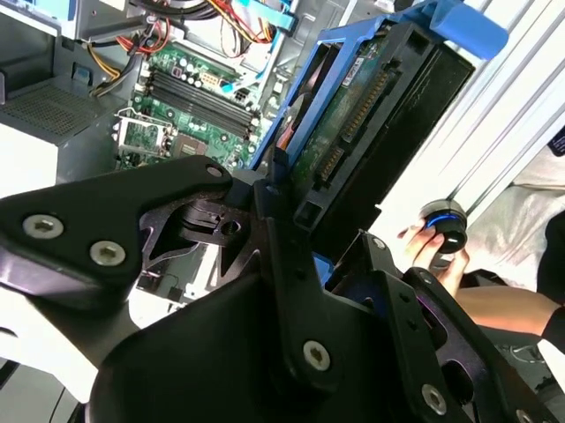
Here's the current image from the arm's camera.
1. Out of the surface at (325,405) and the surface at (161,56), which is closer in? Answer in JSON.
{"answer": "surface at (325,405)"}
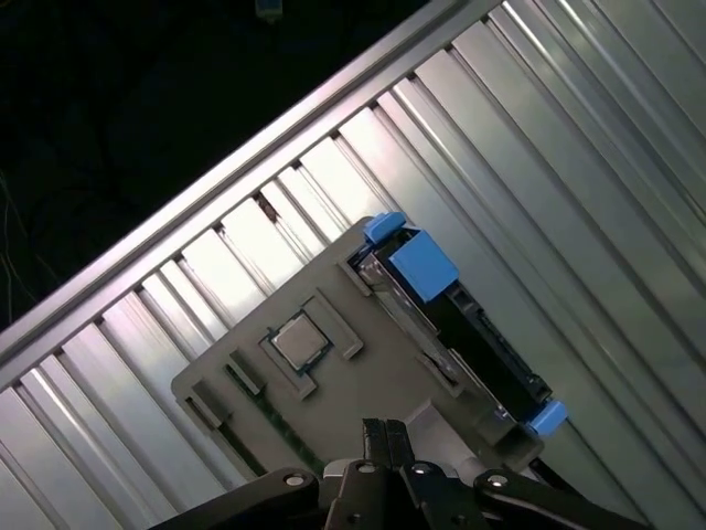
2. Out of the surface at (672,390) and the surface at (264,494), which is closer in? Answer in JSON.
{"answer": "surface at (264,494)"}
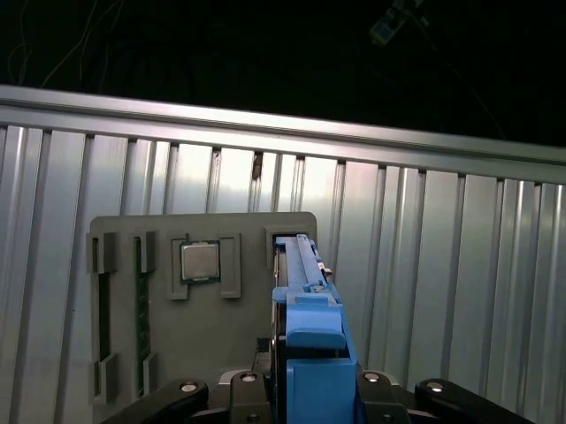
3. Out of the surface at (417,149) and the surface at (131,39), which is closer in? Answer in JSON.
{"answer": "surface at (417,149)"}
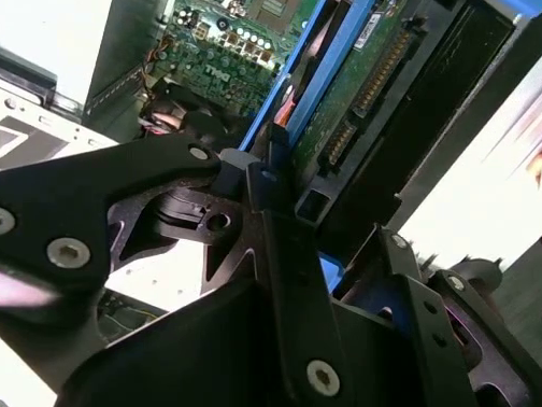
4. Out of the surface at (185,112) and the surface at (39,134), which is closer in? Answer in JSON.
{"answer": "surface at (185,112)"}
